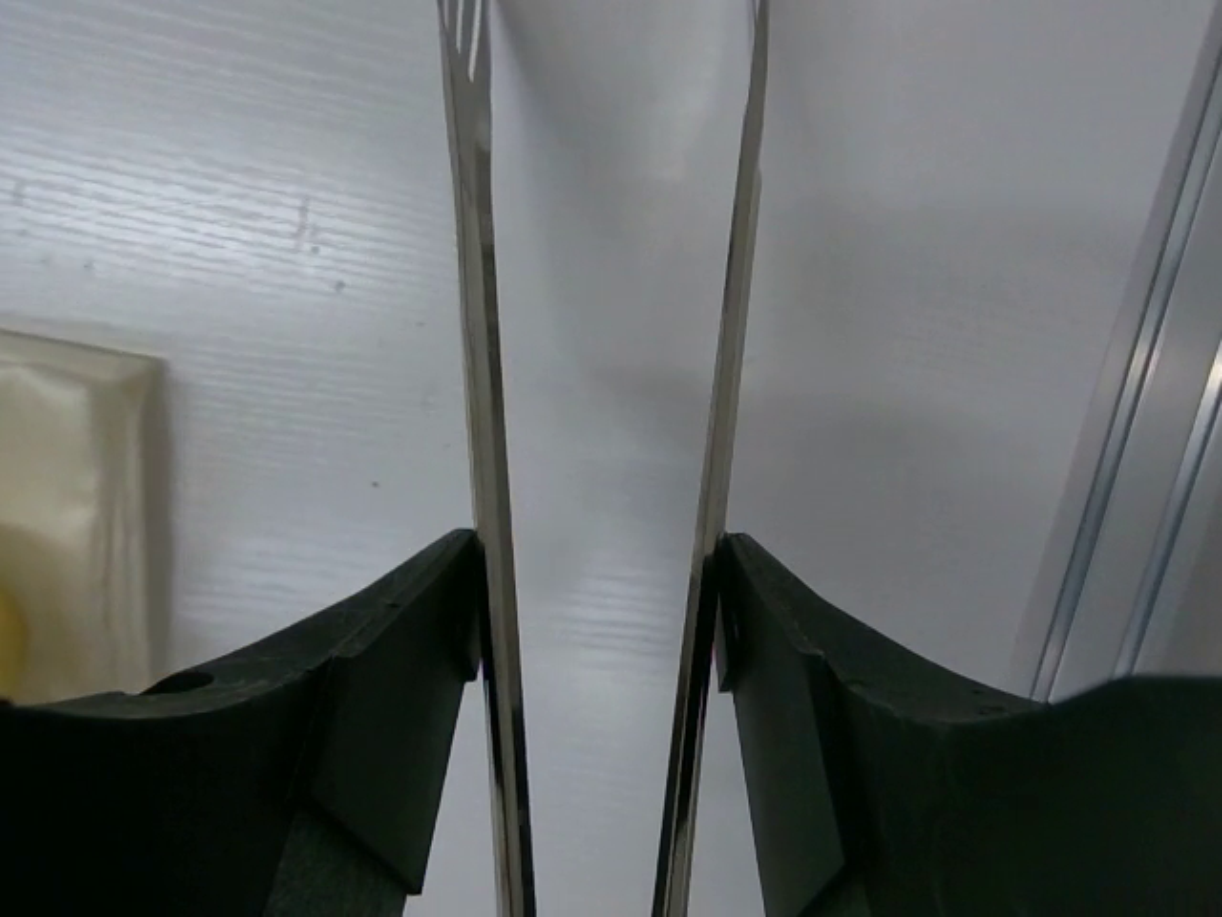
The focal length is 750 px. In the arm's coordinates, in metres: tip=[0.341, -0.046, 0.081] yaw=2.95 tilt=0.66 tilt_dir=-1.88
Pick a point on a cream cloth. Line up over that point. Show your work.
Cream cloth: pixel (73, 553)
Going straight down, the gripper lands at: (589, 468)
Gap right in the picture: about -0.139 m
Gap up in the picture: about -0.018 m
Picture right, in the arm's axes = (cos(yaw), sin(yaw)) = (cos(2.95), sin(2.95)) = (-0.982, 0.190)
Picture up, in the arm's axes = (-sin(yaw), cos(yaw)) = (-0.190, -0.982)
Move = gap right * picture right + gap up * picture up = -0.139 * (-0.982, 0.190) + (-0.018) * (-0.190, -0.982) = (0.140, -0.009) m
New position = tip + move = (0.341, -0.046) + (0.140, -0.009) = (0.481, -0.055) m
Distance to move = sqrt(0.140^2 + (-0.009)^2) = 0.140 m
Lined up to begin with (within 0.02 m)? 0.140 >= 0.02, so no
